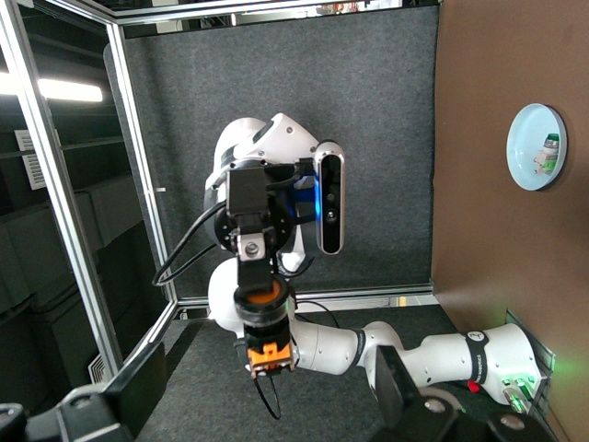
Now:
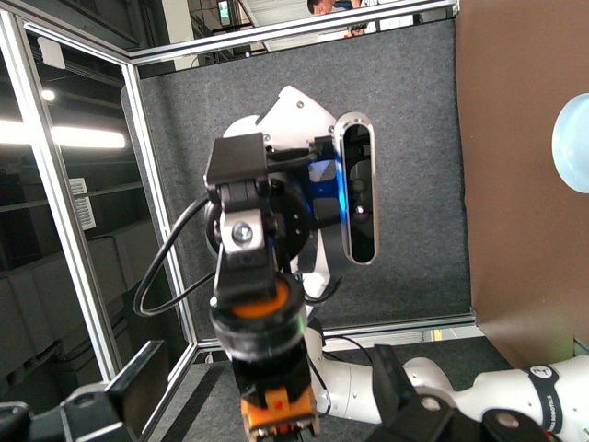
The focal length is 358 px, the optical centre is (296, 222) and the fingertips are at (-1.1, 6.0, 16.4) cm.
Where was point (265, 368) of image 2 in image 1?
[264, 331]
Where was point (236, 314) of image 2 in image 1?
[248, 300]
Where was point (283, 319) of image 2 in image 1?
[277, 305]
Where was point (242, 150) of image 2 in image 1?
[250, 185]
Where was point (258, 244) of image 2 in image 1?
[261, 256]
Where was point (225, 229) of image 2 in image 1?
[241, 246]
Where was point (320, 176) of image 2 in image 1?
[302, 184]
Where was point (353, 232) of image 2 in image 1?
[325, 231]
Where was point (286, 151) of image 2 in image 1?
[277, 166]
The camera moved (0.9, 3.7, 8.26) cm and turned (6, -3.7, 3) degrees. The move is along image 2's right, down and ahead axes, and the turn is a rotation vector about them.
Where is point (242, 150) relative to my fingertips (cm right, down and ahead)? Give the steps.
In image 1: (250, 185)
Lens distortion: small
Corrected for the turn = (250, 185) rotated by (-6, 3.7, -3) degrees = (273, 225)
Disparity in y = 225 − 150 = 75 px
Pixels from centre = 225 − 222 = 3 px
Depth = (focal length × move down − pixels from centre × move ahead) / disparity = (358 × 3.7 − 3 × 8.26) / 75 = (1324.6 − 24.78) / 75 = 1299.82 / 75 = 17.3 cm
Right of the camera = (x − centre x) × depth / focal length = (242 − 296) × 17.3 / 358 = -2.6 cm
Down from the camera = (y − centre y) × depth / focal length = (150 − 222) × 17.3 / 358 = -3.5 cm
From the fingertips = (right, down, depth) − fingertips = (-2.6, -3.5, 17.3) − (-1.1, 6.0, 16.4) = (-1.5, -9.5, 0.9) cm
Would the fingertips close on that exact spot? no
